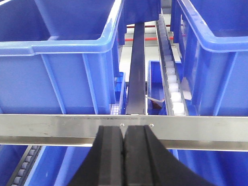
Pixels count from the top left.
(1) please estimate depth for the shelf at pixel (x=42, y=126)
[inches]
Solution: Estimated at 16.5 in.
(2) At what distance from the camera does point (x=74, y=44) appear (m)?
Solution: Maybe 0.303 m.
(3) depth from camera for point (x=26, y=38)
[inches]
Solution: Depth: 25.4 in.
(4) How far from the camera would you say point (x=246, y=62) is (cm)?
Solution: It's roughly 30.1 cm from the lens.
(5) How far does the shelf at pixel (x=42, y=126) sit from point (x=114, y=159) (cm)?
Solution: Roughly 37.5 cm in a straight line.
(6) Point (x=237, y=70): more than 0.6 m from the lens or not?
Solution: no
